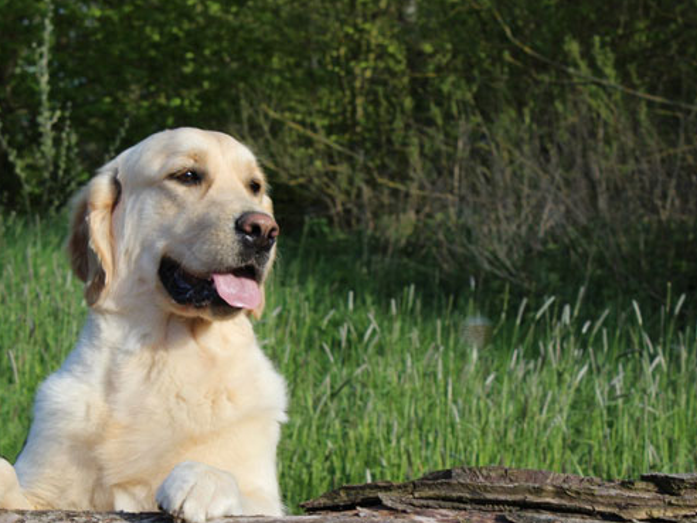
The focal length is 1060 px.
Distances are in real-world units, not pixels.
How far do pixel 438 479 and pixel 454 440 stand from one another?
212 centimetres

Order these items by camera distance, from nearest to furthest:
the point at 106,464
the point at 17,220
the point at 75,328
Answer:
the point at 106,464, the point at 75,328, the point at 17,220

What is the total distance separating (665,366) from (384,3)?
10.8 metres

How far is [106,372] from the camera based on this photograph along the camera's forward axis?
3.19 m

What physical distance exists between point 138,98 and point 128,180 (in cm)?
1284

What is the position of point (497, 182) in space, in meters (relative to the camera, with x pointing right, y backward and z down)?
(1.47, -10.51, -0.78)

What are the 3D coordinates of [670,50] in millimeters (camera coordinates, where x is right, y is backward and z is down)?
(3719, -12420, -2437)

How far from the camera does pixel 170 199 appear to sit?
3487 mm

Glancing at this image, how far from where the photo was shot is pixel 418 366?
522cm

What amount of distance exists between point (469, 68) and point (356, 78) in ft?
5.57

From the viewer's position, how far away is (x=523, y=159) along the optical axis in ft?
33.0

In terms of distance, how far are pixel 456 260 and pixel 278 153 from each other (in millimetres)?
3790

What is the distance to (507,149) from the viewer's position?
39.3 feet

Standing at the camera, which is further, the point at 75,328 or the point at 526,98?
the point at 526,98

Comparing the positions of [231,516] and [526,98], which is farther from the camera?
[526,98]

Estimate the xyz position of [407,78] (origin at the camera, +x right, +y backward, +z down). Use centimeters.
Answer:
(78, -1422, -243)

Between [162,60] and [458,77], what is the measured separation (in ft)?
14.2

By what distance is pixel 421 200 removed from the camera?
13102 millimetres

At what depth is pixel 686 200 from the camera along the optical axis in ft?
36.8

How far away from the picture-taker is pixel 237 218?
11.0 ft

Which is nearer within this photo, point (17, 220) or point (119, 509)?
point (119, 509)

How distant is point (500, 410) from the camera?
4.81 metres

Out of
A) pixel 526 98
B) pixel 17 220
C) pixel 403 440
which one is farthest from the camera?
pixel 526 98
